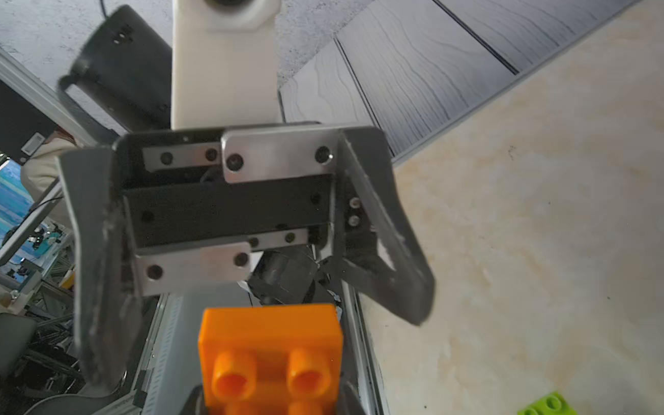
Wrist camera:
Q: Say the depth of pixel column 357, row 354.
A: Approximately 0.450 m.
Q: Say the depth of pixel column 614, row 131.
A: Approximately 0.441 m.
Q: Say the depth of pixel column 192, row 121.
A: Approximately 0.136 m.
